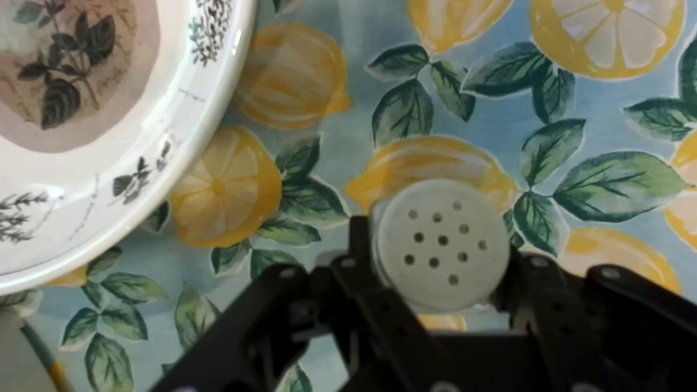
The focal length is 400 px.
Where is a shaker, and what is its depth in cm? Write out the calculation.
Location: (442, 251)
Endpoints: (371, 248), (509, 243)
Size in the image = sqrt((509 - 371)**2 + (248 - 243)**2) = 138 px
True size ~ 4.7 cm
Depth = focal length * true size / size in the image = 400 * 4.7 / 138 = 13.6 cm
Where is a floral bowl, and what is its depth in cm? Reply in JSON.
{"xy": [188, 127], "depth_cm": 18.5}
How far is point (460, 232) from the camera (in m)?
0.139
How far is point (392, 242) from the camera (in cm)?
13.8
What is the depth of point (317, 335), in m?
0.121
